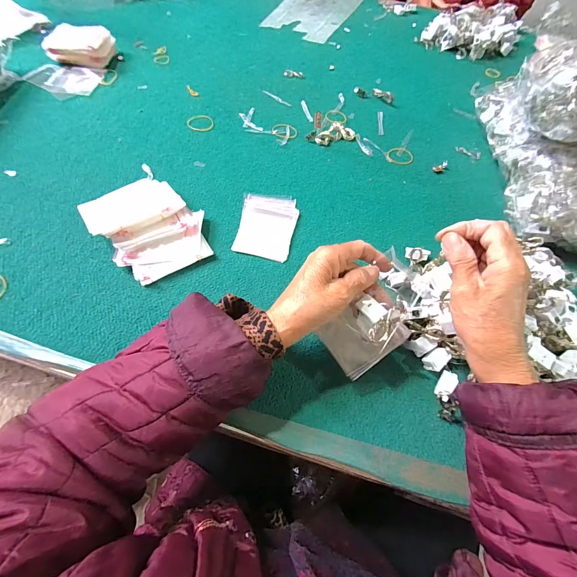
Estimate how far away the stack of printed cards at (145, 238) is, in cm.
37.9
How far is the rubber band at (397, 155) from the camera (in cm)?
50.1
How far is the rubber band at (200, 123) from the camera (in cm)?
51.2
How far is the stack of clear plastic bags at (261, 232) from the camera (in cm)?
41.3
